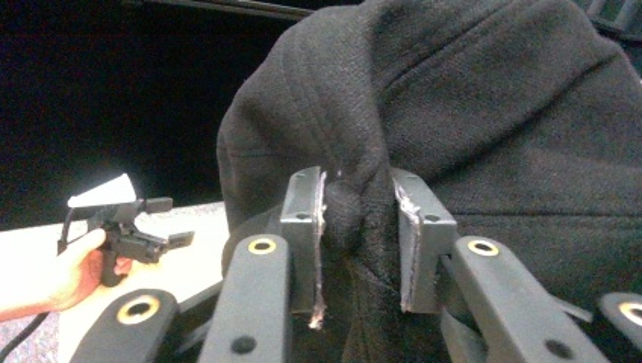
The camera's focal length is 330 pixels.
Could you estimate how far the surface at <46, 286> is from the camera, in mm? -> 418 mm.
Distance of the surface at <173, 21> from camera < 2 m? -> Yes.
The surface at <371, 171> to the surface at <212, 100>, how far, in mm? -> 1234 mm.
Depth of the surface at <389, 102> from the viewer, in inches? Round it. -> 4 in.
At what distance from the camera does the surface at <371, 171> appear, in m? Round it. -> 0.09 m.
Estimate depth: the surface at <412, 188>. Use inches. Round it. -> 4 in.
